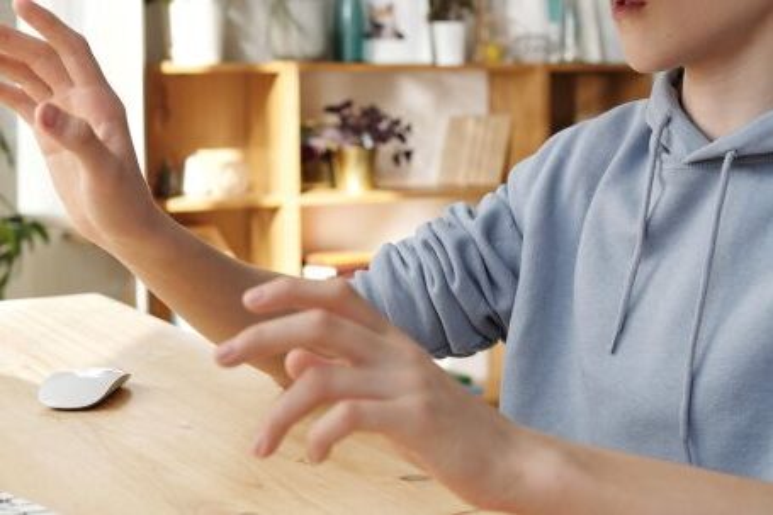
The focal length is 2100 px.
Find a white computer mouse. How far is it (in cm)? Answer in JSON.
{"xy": [80, 388], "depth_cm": 209.8}
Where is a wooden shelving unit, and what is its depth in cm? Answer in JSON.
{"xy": [276, 140], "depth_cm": 361.6}
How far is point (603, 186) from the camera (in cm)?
212.2
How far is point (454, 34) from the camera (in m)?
3.72
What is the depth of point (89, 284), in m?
3.57
